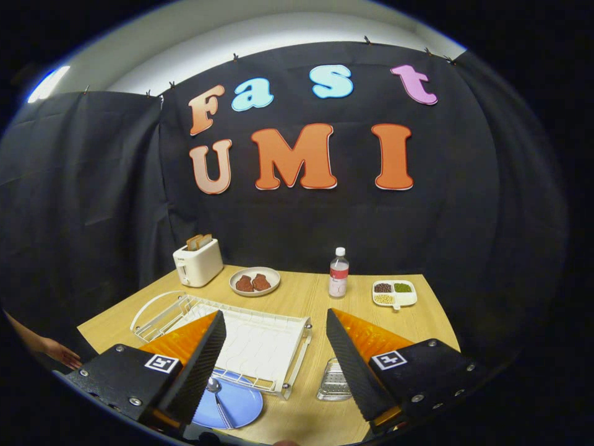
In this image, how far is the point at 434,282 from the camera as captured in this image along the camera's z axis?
683 millimetres

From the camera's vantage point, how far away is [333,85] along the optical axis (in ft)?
2.03

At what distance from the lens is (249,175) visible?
32.08 inches

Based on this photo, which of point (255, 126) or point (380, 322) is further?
point (255, 126)

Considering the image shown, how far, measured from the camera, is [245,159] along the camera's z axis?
799 mm

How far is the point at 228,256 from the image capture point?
3.134 feet

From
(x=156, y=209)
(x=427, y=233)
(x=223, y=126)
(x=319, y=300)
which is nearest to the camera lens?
(x=319, y=300)

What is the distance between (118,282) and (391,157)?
4.670 feet

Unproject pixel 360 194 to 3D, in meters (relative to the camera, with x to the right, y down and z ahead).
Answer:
(0.231, -0.120, 0.707)

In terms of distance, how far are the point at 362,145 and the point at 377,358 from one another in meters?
0.74

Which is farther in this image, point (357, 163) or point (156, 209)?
point (156, 209)

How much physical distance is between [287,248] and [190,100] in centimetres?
103.7

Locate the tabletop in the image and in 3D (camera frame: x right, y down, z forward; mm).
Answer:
[305,297], at (31, 266, 595)

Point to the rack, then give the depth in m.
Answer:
[237,338], 0.408 m

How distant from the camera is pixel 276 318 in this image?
0.46m

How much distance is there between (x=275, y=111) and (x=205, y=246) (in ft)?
2.24

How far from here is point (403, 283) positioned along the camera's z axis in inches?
23.06

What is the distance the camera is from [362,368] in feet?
0.22

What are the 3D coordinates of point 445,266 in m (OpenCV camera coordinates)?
(0.625, 0.191, 0.659)
